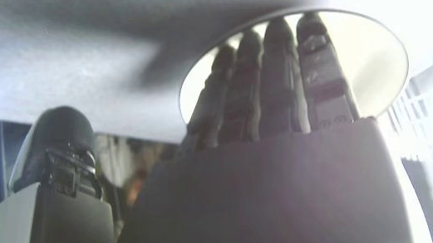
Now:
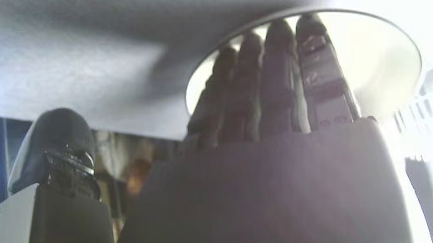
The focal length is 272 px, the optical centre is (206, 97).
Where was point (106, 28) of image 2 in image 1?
[104, 29]
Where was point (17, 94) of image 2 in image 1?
[14, 95]
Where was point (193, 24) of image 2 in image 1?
[189, 25]
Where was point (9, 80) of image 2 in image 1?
[7, 82]
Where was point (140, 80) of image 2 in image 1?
[137, 82]
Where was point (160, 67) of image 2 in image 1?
[157, 68]
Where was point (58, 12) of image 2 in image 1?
[56, 13]
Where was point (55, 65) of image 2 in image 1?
[52, 66]
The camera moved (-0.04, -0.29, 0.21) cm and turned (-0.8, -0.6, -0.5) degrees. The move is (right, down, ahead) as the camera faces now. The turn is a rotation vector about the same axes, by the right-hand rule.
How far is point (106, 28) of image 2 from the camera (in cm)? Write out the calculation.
Match in image 1: (104, 29)
Lens distortion: small
Without the rotation = (104, 29) rotated by (0.8, 0.6, 0.5) degrees = (107, 24)
Parallax in y = 24 - 28 = -4 px, too small to triangulate
Estimated depth ≈ 16.3 cm
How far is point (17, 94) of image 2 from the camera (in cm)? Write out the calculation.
Match in image 1: (14, 95)
Lens distortion: small
Without the rotation = (14, 95) rotated by (0.8, 0.6, 0.5) degrees = (18, 90)
Parallax in y = 90 - 94 = -4 px, too small to triangulate
Estimated depth ≈ 21.6 cm
